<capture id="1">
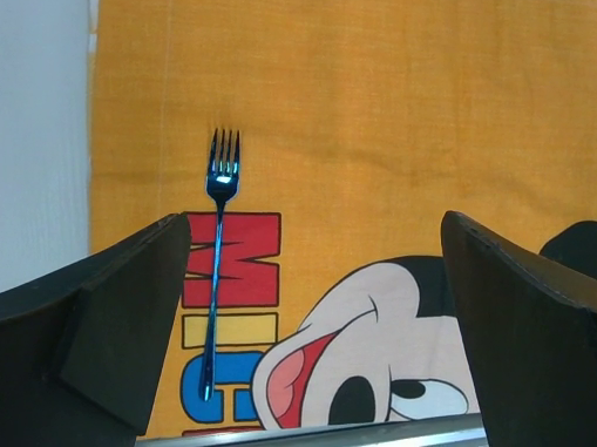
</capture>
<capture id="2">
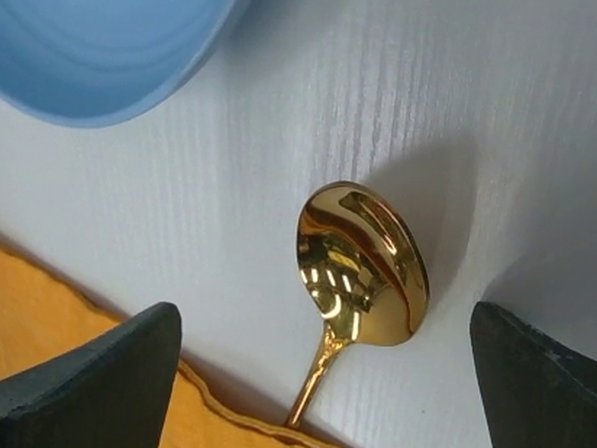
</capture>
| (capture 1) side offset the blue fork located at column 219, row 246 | Left by 0.072 m |
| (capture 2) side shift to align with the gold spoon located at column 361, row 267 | Right by 0.009 m |
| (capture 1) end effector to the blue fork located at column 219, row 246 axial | 0.095 m |
